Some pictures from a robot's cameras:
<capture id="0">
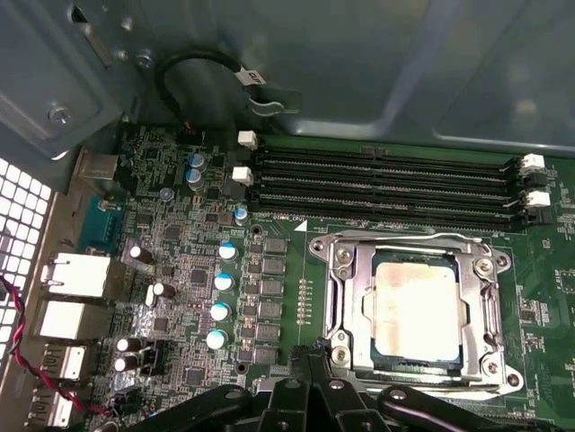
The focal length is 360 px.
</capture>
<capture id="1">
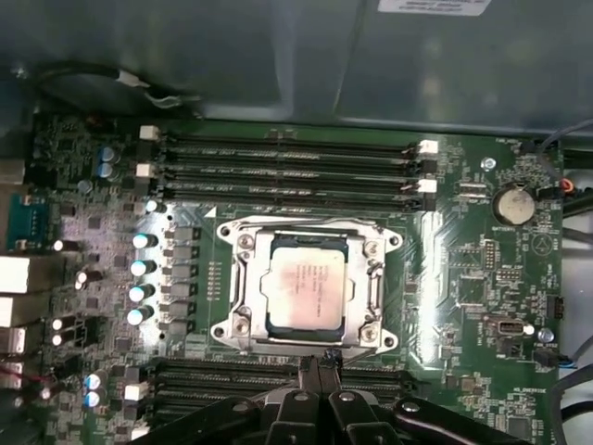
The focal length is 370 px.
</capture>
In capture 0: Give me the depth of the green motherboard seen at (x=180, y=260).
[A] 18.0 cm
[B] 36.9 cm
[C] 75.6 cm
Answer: [A] 18.0 cm
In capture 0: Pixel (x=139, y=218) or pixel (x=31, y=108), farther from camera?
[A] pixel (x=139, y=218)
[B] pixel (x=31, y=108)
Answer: [A] pixel (x=139, y=218)
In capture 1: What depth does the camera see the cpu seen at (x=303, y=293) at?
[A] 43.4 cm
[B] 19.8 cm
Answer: [B] 19.8 cm
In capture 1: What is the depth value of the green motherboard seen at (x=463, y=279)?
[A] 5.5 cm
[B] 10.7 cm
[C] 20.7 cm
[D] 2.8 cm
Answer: [C] 20.7 cm
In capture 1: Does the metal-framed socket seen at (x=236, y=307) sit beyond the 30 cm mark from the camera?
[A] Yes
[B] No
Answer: [B] No
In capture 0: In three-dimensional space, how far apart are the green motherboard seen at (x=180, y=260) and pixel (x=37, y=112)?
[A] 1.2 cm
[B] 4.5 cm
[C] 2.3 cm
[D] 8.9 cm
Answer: [D] 8.9 cm
